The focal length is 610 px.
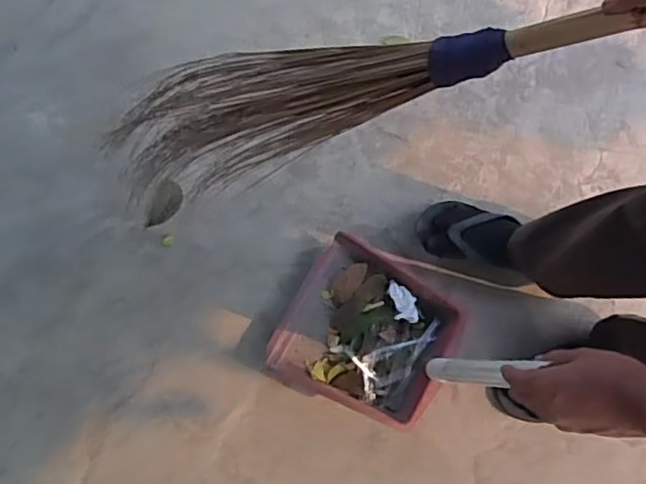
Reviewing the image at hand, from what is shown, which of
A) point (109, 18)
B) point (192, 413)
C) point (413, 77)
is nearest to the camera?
point (413, 77)

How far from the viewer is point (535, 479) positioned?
1064 mm

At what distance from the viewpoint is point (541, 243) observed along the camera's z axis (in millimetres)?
981

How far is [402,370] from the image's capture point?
1.021 m

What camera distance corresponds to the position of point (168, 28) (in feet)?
3.845

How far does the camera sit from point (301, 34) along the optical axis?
118.8 cm

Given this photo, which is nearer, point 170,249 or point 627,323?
point 627,323

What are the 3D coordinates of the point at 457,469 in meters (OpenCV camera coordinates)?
(0.234, 0.397, 1.069)

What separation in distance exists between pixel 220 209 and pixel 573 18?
717 mm

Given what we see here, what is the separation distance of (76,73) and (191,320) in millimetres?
519

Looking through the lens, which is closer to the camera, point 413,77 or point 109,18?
point 413,77

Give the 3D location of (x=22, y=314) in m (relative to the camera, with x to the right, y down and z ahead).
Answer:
(-0.516, 0.125, 1.054)

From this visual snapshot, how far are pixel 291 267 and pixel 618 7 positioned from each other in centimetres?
71.2

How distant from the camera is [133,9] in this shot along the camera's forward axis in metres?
1.172

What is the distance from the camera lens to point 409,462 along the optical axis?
1069 millimetres

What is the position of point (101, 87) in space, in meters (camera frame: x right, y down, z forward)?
(-0.417, -0.291, 1.155)

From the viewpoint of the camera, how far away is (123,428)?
1.043 meters

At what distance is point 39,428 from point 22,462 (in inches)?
2.39

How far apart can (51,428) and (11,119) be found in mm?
568

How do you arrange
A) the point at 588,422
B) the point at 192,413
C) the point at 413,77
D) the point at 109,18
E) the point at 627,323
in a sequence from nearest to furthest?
the point at 588,422 → the point at 413,77 → the point at 627,323 → the point at 192,413 → the point at 109,18

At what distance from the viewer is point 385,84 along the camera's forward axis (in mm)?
664

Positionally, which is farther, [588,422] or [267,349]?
[267,349]

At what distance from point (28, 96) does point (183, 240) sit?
0.408 metres
